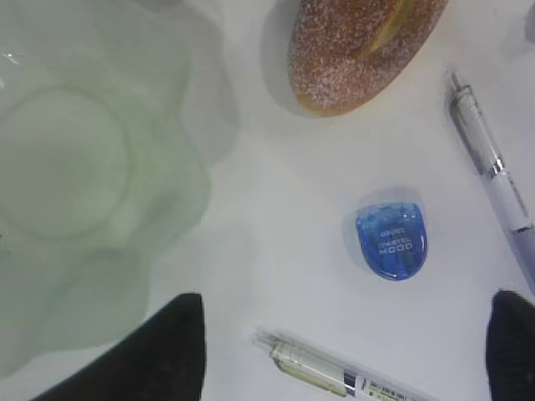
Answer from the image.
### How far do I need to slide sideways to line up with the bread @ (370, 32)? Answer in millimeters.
13 mm right

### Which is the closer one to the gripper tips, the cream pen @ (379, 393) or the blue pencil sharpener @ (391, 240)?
The blue pencil sharpener

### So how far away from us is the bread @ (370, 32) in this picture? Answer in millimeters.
Approximately 241 mm

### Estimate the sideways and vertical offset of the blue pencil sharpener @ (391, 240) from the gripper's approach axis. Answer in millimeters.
26 mm right and 49 mm down

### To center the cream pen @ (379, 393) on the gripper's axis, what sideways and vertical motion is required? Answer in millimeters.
20 mm right and 130 mm down

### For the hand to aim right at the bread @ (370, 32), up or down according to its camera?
Up

